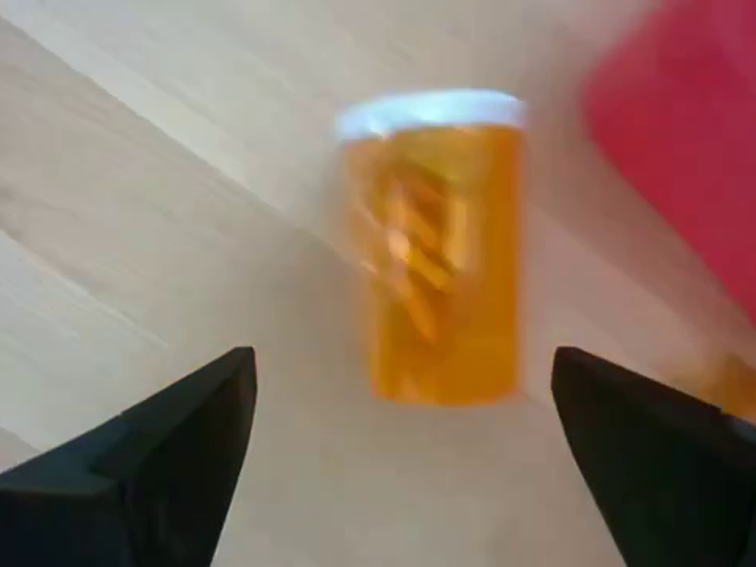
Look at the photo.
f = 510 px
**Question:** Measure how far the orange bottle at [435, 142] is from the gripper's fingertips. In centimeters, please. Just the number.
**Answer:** 4.8

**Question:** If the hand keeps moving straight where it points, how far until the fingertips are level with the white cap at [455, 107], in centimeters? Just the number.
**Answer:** 1.3

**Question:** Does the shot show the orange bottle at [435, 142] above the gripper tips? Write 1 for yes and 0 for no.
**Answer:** 1

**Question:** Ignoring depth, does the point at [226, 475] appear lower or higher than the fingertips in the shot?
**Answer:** lower

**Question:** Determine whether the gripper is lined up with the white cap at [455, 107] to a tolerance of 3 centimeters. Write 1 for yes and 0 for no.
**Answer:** 0

